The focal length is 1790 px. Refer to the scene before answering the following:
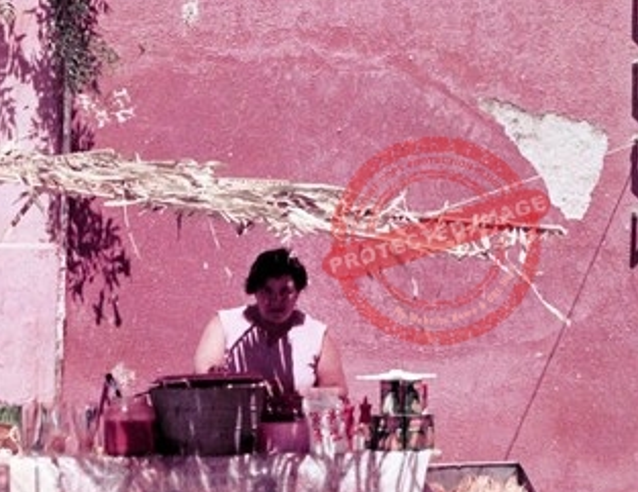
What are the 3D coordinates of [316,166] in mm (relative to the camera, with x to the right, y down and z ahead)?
(-7, -295, 6655)

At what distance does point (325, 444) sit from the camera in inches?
228

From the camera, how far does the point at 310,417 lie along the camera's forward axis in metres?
5.84

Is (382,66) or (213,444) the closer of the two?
(213,444)

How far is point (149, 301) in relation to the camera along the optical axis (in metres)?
6.66

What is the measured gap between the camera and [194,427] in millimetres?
5625

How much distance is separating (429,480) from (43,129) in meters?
1.91

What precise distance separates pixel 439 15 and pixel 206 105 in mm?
924

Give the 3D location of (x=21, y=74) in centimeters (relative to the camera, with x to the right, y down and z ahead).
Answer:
(-110, -63, 671)

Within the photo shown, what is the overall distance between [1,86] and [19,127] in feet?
0.60

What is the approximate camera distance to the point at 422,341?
263 inches

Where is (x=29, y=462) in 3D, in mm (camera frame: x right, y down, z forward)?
(-881, 659, 5524)

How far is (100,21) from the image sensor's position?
6627 millimetres

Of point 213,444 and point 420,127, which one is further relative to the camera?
point 420,127

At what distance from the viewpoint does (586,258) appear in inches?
263

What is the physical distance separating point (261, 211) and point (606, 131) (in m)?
2.01

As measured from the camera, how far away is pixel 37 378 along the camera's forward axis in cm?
658

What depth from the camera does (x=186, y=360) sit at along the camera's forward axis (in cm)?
665

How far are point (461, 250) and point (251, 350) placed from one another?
1.11 m

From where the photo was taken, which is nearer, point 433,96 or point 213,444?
point 213,444

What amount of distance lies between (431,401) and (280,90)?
1283 millimetres
